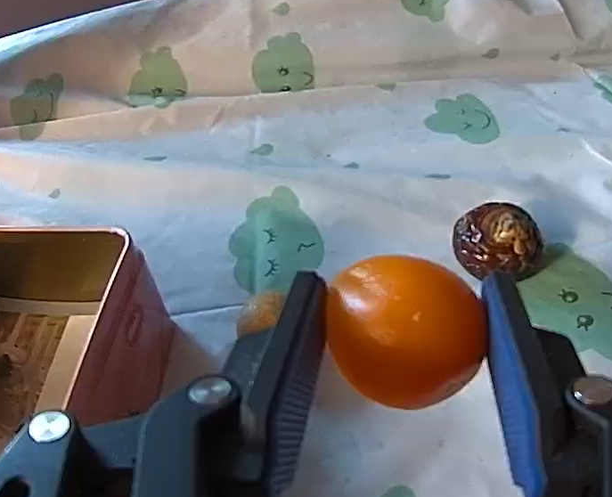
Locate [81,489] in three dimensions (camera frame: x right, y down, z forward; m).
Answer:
(-0.035, 0.037, 0.072)

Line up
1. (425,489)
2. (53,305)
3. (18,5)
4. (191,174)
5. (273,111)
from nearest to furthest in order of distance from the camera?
(425,489)
(53,305)
(191,174)
(273,111)
(18,5)

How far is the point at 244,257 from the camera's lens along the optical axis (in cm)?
24.6

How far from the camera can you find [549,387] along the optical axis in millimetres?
79

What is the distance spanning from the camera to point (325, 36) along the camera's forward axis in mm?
364

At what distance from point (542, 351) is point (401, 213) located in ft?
0.552

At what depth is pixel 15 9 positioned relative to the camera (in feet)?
3.984

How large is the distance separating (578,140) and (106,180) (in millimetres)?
273

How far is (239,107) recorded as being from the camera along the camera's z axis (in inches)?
13.67

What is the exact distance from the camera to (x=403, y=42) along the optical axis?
361 mm

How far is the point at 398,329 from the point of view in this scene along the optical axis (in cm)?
10.6

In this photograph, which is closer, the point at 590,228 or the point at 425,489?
the point at 425,489

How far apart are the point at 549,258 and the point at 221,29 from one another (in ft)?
0.911

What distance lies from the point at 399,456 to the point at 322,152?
186 millimetres

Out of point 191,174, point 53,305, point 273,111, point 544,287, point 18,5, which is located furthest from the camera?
point 18,5

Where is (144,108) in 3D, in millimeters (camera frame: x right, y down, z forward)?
(-111, -90, 349)

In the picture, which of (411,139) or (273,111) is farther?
(273,111)

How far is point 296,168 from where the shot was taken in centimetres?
28.7

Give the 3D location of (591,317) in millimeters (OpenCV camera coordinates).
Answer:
(109, 31, 191)

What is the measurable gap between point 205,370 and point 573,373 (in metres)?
0.147

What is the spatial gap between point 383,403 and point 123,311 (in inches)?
3.95

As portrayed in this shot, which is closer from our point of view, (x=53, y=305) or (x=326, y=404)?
(x=326, y=404)

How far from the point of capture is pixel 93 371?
0.502 ft
